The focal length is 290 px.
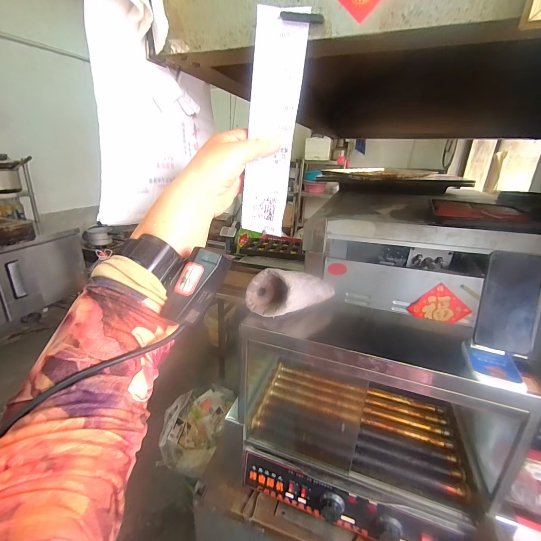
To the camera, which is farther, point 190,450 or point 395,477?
point 190,450

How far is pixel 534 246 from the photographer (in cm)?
75.7

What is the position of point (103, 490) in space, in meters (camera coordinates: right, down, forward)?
(-0.110, 0.145, 0.187)

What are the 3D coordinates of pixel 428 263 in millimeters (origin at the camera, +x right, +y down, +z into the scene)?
(534, -24, 990)

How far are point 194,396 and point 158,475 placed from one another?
481mm

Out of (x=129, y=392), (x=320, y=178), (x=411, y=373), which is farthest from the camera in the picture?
(x=320, y=178)

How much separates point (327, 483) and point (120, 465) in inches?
23.53

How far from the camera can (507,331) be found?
0.473 metres

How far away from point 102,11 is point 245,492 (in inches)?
37.06

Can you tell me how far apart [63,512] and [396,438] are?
0.738 meters

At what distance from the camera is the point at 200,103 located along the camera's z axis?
0.460m

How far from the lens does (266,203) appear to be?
35.6cm

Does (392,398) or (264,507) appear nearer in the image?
(264,507)

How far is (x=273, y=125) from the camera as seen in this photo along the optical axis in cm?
32.2

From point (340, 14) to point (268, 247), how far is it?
2.321 metres

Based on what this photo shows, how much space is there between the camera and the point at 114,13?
301 millimetres

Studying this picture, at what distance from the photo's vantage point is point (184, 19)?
0.325m

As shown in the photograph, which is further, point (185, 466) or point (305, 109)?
point (305, 109)

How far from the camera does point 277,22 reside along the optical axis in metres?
0.292

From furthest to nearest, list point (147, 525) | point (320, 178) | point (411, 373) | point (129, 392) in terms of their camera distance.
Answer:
point (320, 178) → point (147, 525) → point (411, 373) → point (129, 392)

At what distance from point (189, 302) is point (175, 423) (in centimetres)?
122.5

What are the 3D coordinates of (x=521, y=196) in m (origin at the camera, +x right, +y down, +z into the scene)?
(1.089, -0.324, 1.280)

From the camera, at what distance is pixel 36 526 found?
15.0cm
